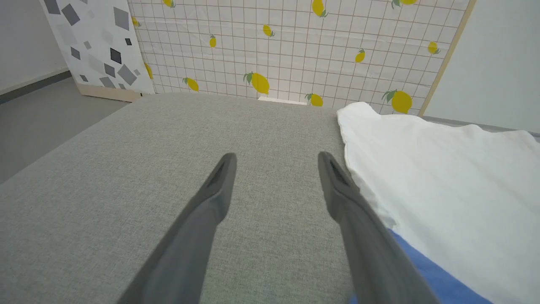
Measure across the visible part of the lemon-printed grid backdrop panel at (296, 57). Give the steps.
True size ~ 125.7 cm
Endpoints: (143, 57), (444, 57)
Size in the image = 444 - 143 = 301 px
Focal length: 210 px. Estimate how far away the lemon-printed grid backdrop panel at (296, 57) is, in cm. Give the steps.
Depth = focal length * true size / size in the image = 210 * 125.7 / 301 = 87.7 cm
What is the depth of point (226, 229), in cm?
19.0
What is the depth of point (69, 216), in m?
0.199
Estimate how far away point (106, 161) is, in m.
0.270
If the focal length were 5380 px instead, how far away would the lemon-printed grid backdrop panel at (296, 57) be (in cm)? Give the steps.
Depth = focal length * true size / size in the image = 5380 * 125.7 / 301 = 2246.7 cm
